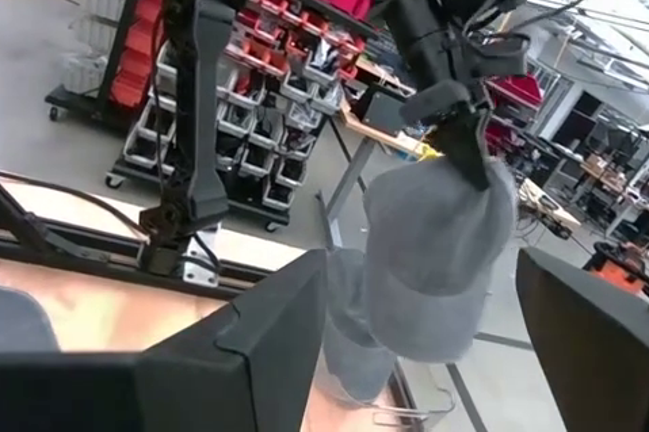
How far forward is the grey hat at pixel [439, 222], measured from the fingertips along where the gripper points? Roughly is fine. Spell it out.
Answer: Twenty-eight centimetres
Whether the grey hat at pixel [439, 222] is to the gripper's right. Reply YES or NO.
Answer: YES
